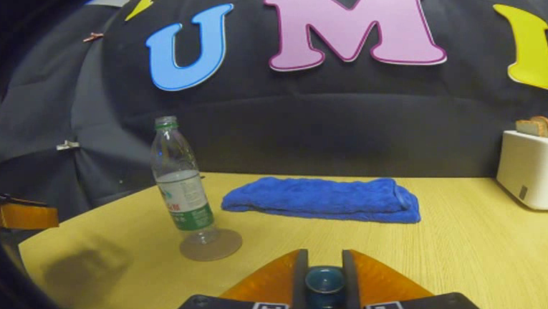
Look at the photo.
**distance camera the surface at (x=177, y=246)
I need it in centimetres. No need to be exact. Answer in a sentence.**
From the lens, the surface at (x=177, y=246) is about 31 centimetres away.

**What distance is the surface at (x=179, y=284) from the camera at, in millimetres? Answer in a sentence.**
The estimated depth of the surface at (x=179, y=284) from the camera is 221 millimetres.

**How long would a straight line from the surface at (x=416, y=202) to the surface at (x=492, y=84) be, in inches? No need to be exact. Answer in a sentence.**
In the real scene, the surface at (x=416, y=202) and the surface at (x=492, y=84) are separated by 14 inches, point to point.

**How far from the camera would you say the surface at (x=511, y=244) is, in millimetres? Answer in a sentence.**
From the lens, the surface at (x=511, y=244) is about 166 millimetres away.

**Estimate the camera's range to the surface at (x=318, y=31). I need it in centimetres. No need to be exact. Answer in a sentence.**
The camera sees the surface at (x=318, y=31) at a depth of 45 centimetres.

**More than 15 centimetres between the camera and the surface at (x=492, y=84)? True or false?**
true

